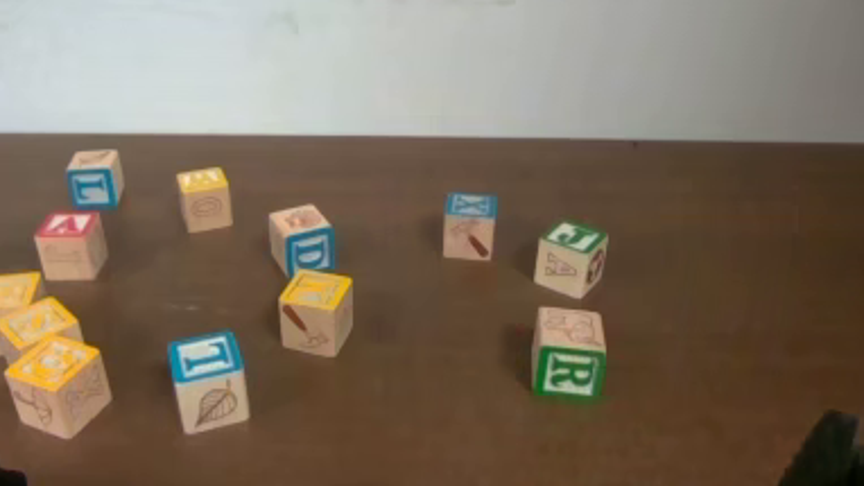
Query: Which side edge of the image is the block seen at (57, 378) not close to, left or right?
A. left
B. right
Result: B
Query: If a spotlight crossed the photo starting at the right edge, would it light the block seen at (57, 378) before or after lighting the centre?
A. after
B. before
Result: A
